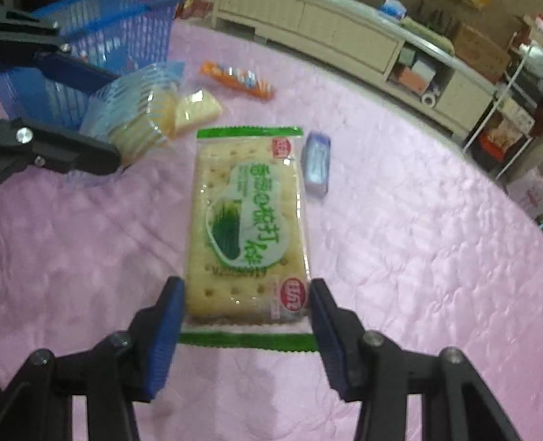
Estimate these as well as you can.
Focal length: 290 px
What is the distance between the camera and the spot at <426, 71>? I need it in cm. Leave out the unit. 122.4
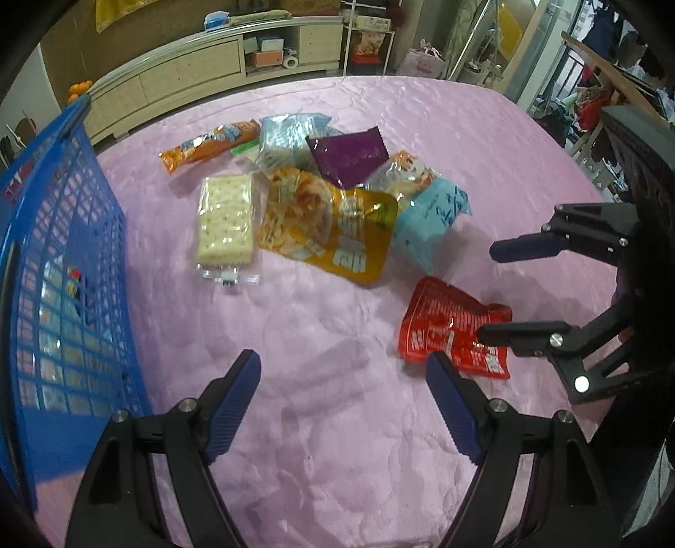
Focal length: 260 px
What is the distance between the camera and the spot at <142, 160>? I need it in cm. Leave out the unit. 21.4
